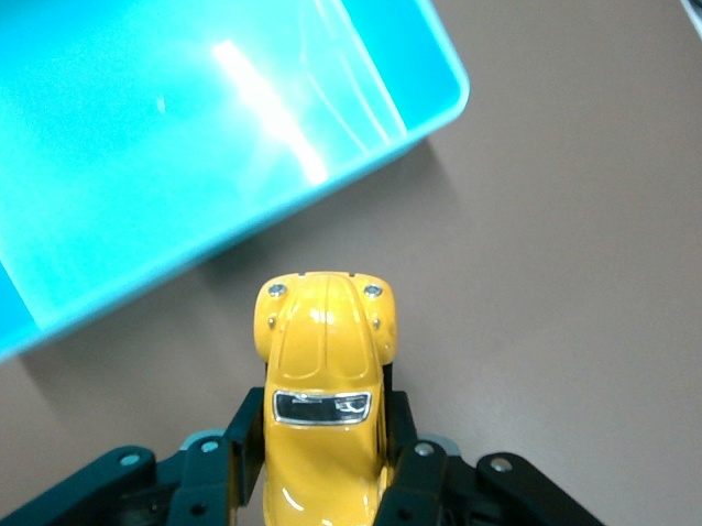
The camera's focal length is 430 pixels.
The camera is separated from point (664, 424) by 32.2 centimetres.
Between the car at pixel (325, 329) and point (56, 373), the distance is 27.4 centimetres.
The distance from the camera to point (46, 317) is 30.3 centimetres.
The bin at pixel (439, 65) sits 22.2 centimetres from the camera.
